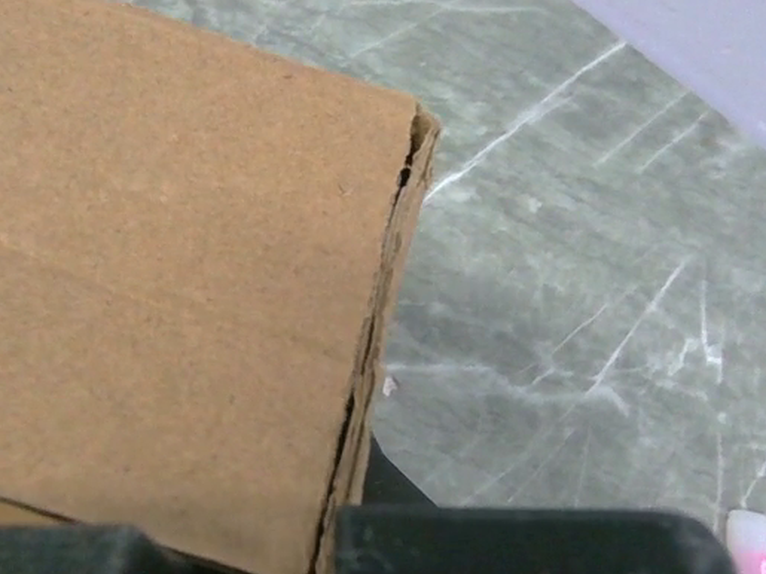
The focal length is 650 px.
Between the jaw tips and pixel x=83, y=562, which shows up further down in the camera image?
Pixel x=83, y=562.
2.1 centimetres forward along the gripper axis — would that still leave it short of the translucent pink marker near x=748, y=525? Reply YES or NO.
YES.
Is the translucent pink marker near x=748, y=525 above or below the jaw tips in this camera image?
Below.
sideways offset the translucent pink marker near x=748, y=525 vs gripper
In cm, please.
Right 18.7 centimetres.
